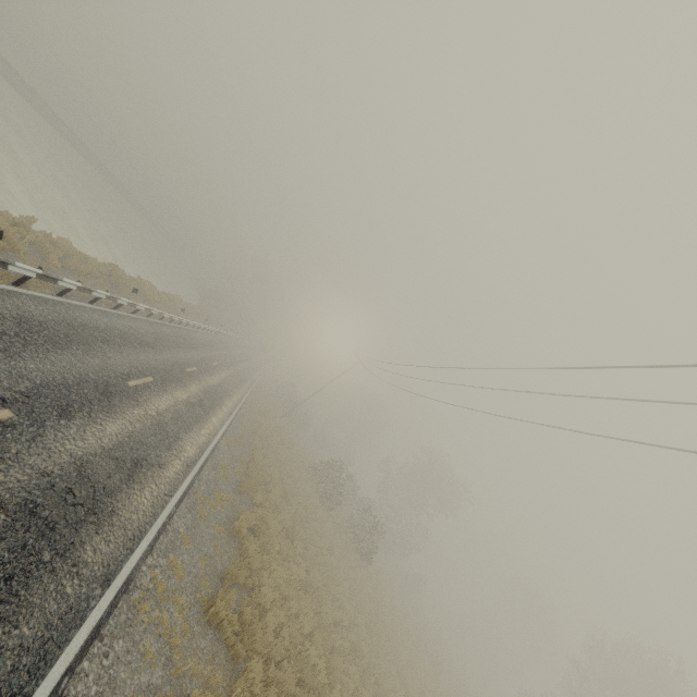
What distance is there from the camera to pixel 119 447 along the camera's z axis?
879 cm

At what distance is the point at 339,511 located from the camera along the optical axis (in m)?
31.3

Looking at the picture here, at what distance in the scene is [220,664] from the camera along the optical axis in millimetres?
7309

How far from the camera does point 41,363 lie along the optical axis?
8281 millimetres

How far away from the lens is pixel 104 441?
8.38 metres

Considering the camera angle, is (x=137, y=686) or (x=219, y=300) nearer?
(x=137, y=686)

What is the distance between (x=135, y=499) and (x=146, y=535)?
0.88 m

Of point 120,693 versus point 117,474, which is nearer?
point 120,693

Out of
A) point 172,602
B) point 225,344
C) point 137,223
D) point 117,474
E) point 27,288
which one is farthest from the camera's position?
point 137,223

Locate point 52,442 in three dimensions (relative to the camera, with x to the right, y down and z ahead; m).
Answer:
(-5.86, 1.87, 6.90)

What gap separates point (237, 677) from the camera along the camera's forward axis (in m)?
7.56

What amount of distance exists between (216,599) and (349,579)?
47.1 feet

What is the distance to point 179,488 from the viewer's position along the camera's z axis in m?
10.2

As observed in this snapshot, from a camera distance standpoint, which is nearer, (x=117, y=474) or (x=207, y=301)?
(x=117, y=474)

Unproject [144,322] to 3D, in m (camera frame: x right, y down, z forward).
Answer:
(-10.65, -1.33, 18.17)

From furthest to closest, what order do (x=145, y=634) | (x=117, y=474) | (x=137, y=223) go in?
(x=137, y=223), (x=117, y=474), (x=145, y=634)

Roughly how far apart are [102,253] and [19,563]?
2405 cm

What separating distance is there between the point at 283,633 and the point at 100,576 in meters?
6.15

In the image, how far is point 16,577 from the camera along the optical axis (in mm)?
4762

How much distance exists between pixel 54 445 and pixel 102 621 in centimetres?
335
